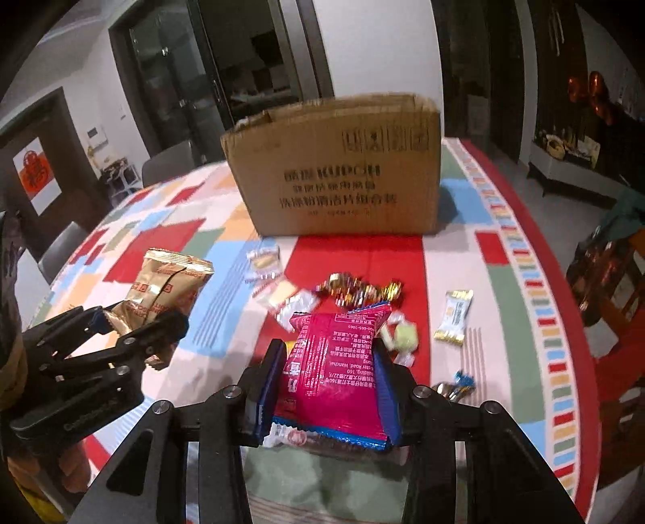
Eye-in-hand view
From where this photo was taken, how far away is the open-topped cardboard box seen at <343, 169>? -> 9.3 inches.
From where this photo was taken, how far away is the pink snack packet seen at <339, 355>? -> 4.1 inches.
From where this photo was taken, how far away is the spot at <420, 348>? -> 7.6 inches.
